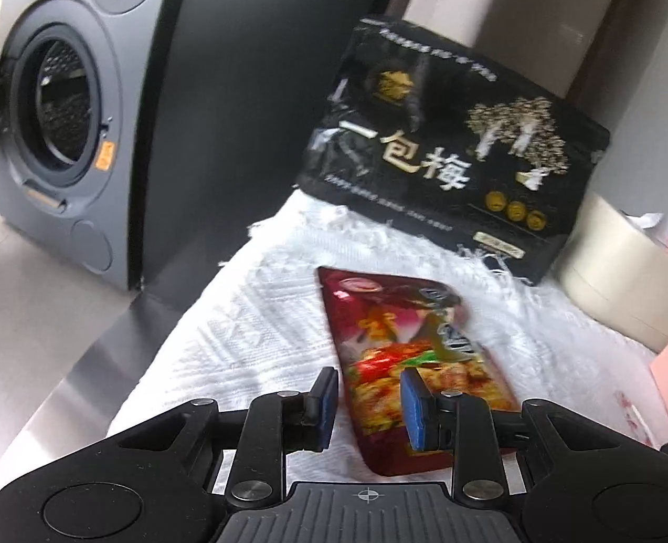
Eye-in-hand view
**Distance of the white cloth at pixel <240, 334> relative to the red snack packet at pixel <408, 355> in cm? A rough figure will do. Digits only.**
8

**Distance of the big black bag at pixel <450, 145> relative to pixel <636, 30> in cm? A rough figure will do. Digits only.**
106

**Distance of pixel <284, 422> relative to pixel <63, 100> in cm? A rough figure will do. Digits only.**
100

**Distance of pixel <456, 311> relative to pixel <406, 258> in cm? A rough figure will do. Digits only.**
7

**Distance of pixel <386, 33> relative to pixel <362, 92> in cm? A rough figure will do. Digits only.**
5

**Need the camera-distance difference: the big black bag at pixel <450, 145> minus the white cloth at pixel <240, 334>. Use cm. A rough figure will do. Digits only.**
11

**the camera and pixel <63, 100> more than 200 cm apart? Yes or no?**
no

**Farther one, the red snack packet at pixel <408, 355> or pixel <386, 33>?**
pixel <386, 33>

